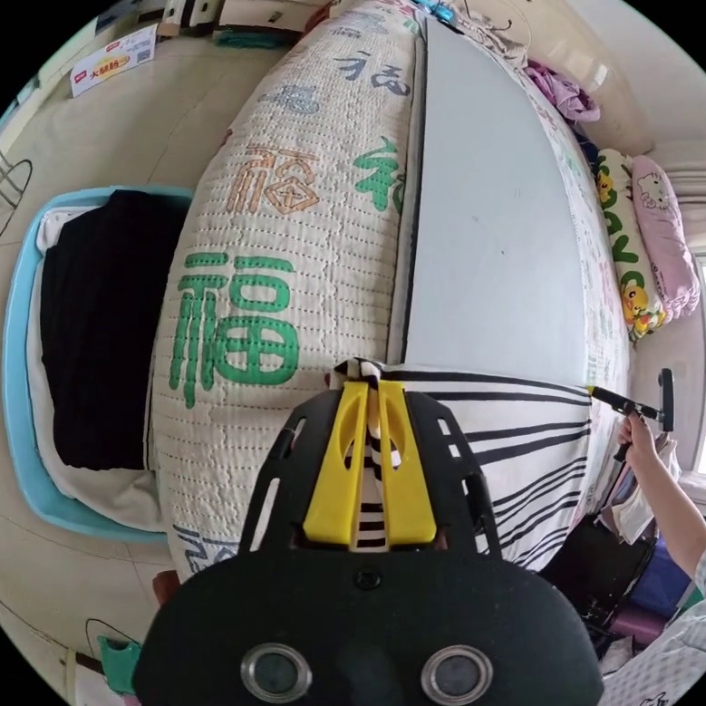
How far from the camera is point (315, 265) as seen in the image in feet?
0.574

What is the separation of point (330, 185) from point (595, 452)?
0.893 metres

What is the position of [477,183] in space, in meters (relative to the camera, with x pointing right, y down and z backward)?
(0.139, -0.203, -0.240)

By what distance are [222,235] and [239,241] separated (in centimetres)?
1.5

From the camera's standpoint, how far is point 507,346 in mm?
239

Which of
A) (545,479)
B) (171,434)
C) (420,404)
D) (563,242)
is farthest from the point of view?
(563,242)

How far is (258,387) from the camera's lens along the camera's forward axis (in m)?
0.152

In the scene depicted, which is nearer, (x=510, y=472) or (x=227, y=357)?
(x=227, y=357)

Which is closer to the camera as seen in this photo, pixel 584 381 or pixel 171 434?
pixel 171 434

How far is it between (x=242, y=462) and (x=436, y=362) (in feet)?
0.528

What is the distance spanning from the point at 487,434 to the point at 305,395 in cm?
16.7

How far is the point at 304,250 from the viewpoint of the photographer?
6.79 inches

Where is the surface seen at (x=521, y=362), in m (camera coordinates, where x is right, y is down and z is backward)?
(0.191, 0.007, -0.250)

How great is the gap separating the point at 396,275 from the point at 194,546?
0.851ft

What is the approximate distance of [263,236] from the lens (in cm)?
16.3

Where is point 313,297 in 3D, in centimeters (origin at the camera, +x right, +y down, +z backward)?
(-2.7, -3.8, -17.2)

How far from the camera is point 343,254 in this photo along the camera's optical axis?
18.4 centimetres

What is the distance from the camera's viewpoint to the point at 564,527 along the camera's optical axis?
0.283 m

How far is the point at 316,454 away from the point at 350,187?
0.666ft

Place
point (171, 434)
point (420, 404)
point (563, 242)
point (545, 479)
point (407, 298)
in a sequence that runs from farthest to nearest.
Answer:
1. point (563, 242)
2. point (545, 479)
3. point (407, 298)
4. point (171, 434)
5. point (420, 404)

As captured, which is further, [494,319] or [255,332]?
[494,319]

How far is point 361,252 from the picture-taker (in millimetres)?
189

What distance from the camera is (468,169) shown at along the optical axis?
0.777 ft
